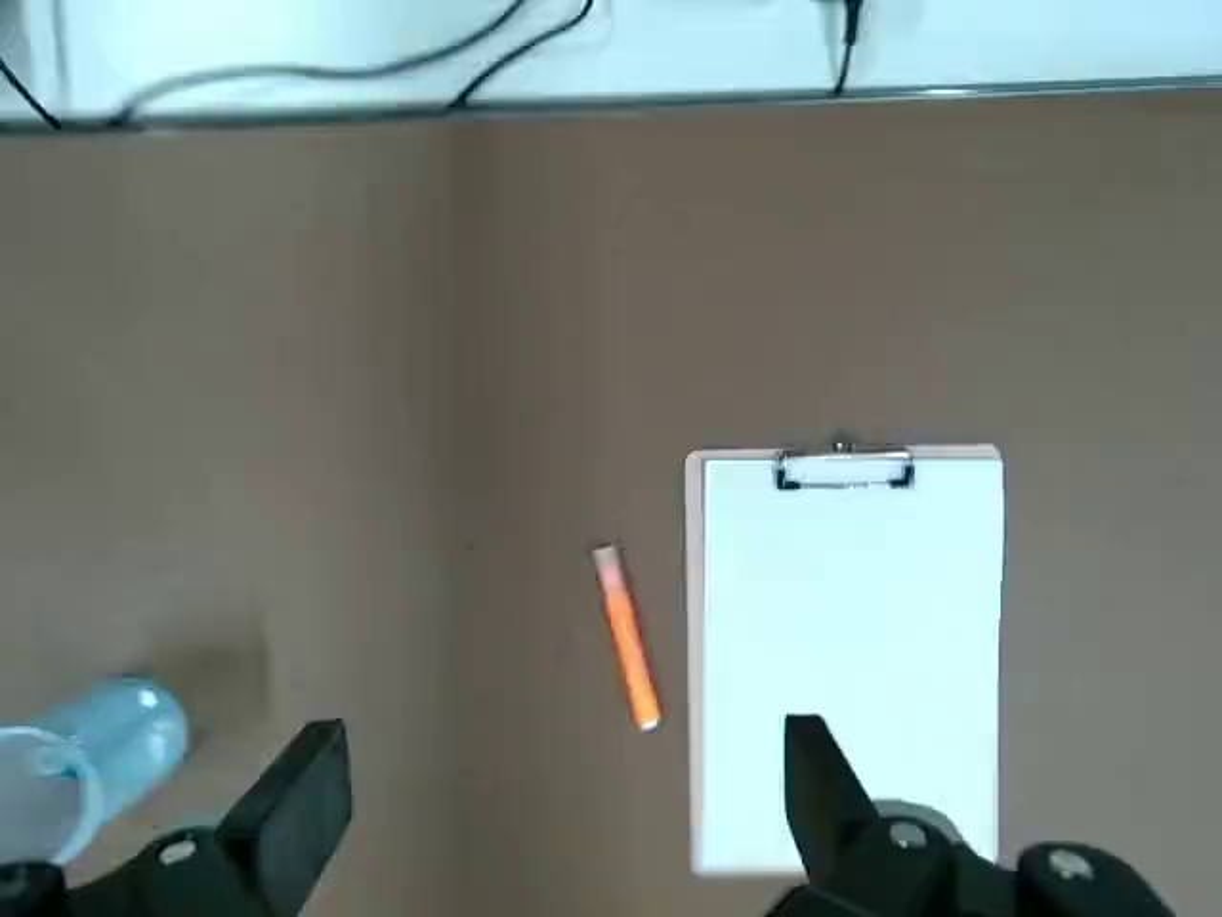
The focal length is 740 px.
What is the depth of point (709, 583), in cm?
52.6
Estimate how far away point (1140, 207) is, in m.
0.51
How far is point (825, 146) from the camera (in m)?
0.51
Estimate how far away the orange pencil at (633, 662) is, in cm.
53.6
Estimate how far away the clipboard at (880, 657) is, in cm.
53.0
